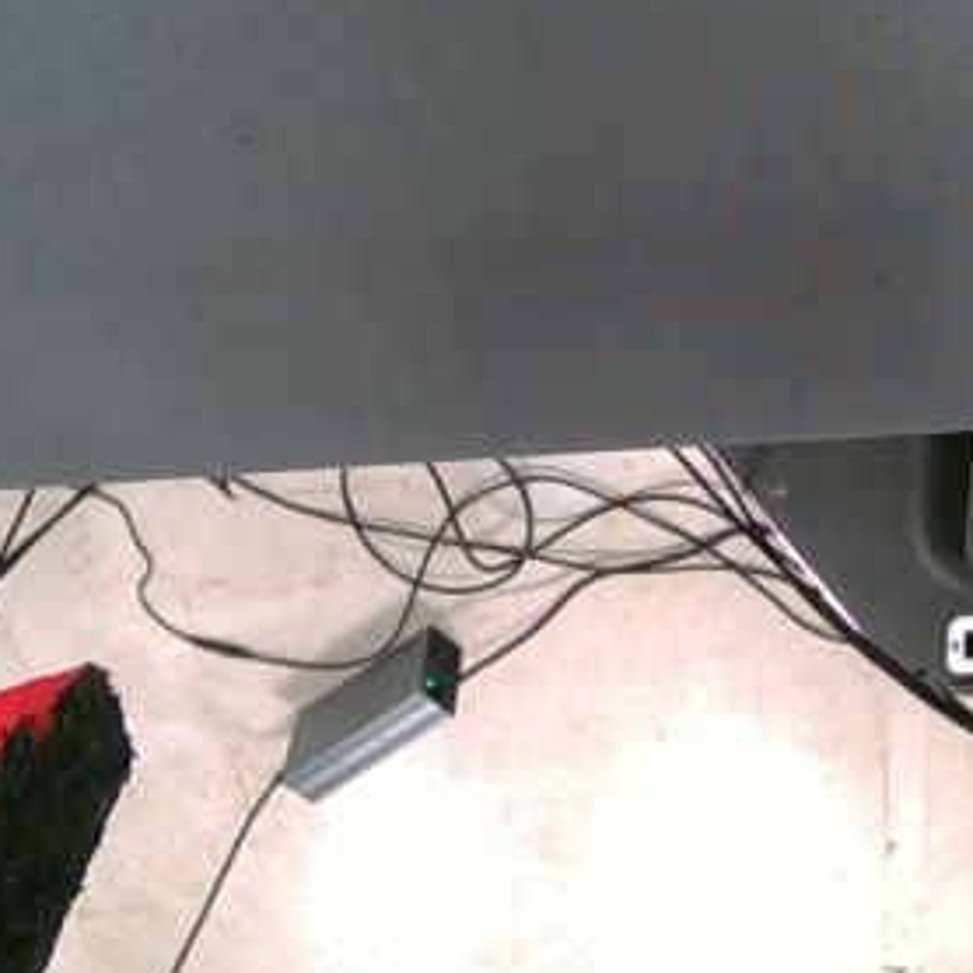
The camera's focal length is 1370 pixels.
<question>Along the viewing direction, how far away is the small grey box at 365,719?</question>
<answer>1404 mm.</answer>
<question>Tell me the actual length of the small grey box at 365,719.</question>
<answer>240 mm.</answer>
